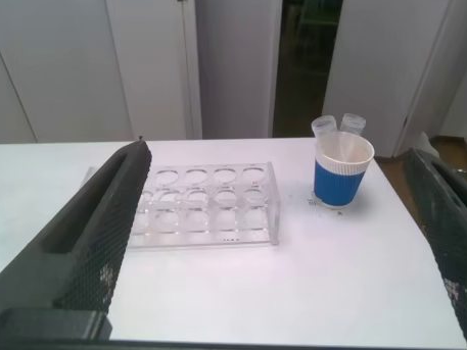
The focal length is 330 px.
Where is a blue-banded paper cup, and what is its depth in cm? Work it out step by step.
Location: (343, 150)
Edge pixels: (341, 207), (345, 132)
Size in pixels = √((345 - 341)² + (207 - 132)²) = 75 px
Physical size ≈ 10.4 cm
Distance from the camera = focal length × physical size / size in pixels = 330 × 10.4 / 75 = 45.8 cm
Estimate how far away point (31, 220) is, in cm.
43.8
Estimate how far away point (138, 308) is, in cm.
34.8
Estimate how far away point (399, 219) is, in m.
0.461
